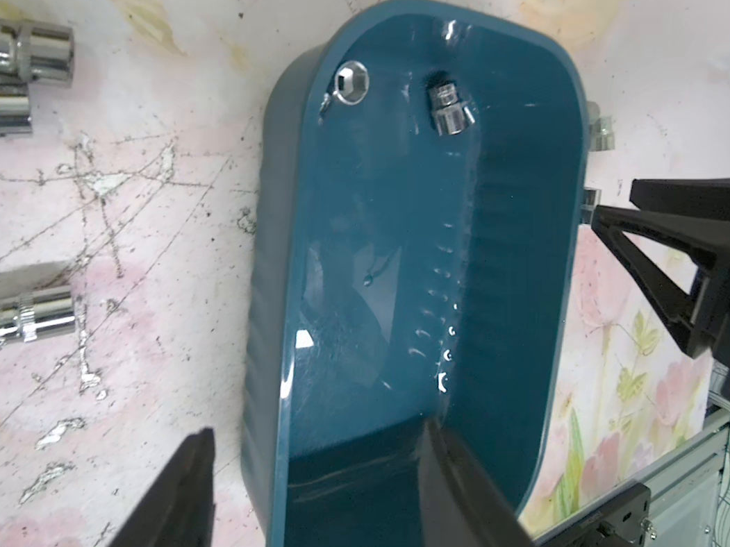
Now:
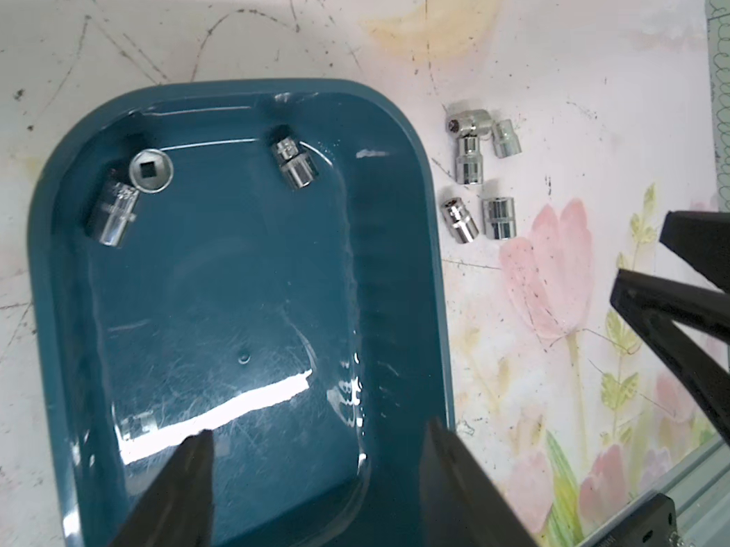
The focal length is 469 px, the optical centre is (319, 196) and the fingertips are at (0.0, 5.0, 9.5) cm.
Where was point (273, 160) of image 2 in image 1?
[428, 103]
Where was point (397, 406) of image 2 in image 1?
[488, 355]
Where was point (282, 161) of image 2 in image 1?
[438, 105]
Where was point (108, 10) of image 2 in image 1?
out of view
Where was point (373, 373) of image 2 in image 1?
[469, 322]
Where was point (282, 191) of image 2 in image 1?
[428, 135]
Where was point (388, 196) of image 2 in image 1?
[534, 159]
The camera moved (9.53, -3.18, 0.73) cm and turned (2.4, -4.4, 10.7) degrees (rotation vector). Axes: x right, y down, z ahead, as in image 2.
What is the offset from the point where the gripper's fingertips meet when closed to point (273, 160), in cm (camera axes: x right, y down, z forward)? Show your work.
In image 1: (428, 103)
Lens distortion: small
With the camera's turn undone = (428, 103) rotated by (-2.4, 4.4, -10.7) degrees = (448, 99)
Shift in x = 448 - 273 = 175 px
Pixels from centre = 448 - 319 = 129 px
Depth = (focal length * move right - pixels from centre * move ahead) / shift = (469 * 9.53 - 129 * 0.73) / 175 = (4469.57 - 94.17) / 175 = 4375.4 / 175 = 25.0 cm
Right of the camera = (x - centre x) * depth / focal length = (273 - 319) * 25.0 / 469 = -2.5 cm
Down from the camera = (y - centre y) * depth / focal length = (160 - 196) * 25.0 / 469 = -1.9 cm
Offset = (right, down, depth) - fingertips = (-2.5, -1.9, 25.0) - (0.0, 5.0, 9.5) = (-2.5, -6.9, 15.5) cm
If I closed now, would that point be between the fingertips? no
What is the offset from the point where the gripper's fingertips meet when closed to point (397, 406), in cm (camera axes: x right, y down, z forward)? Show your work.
In image 1: (488, 355)
Lens distortion: small
With the camera's turn undone = (488, 355) rotated by (-2.4, 4.4, -10.7) degrees = (563, 343)
Shift in x = 563 - 397 = 166 px
Pixels from centre = 563 - 319 = 244 px
Depth = (focal length * move right - pixels from centre * move ahead) / shift = (469 * 9.53 - 244 * 0.73) / 166 = (4469.57 - 178.12) / 166 = 4291.45 / 166 = 25.9 cm
Right of the camera: about 4.3 cm
Down from the camera: about 10.9 cm
Offset = (right, down, depth) - fingertips = (4.3, 10.9, 25.9) - (0.0, 5.0, 9.5) = (4.3, 5.9, 16.4) cm
If I closed now, would that point be between the fingertips? no
